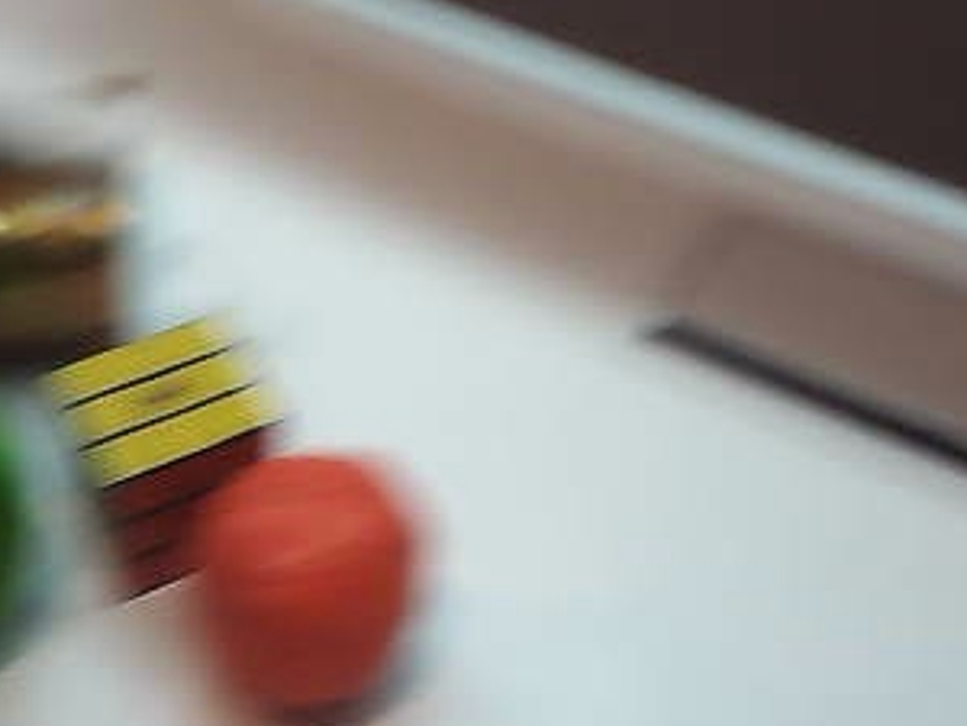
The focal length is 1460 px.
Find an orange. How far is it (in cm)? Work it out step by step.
Pixel: (301, 546)
Endpoints: (281, 456), (339, 700)
Size in the image = √((339 − 281)² + (700 − 456)²) = 251 px
Real size ≈ 7.6 cm
Depth = focal length × real size / size in the image = 1460 × 7.6 / 251 = 44.2 cm
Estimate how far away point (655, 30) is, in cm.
66.1
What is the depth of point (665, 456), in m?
0.544
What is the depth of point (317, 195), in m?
0.641
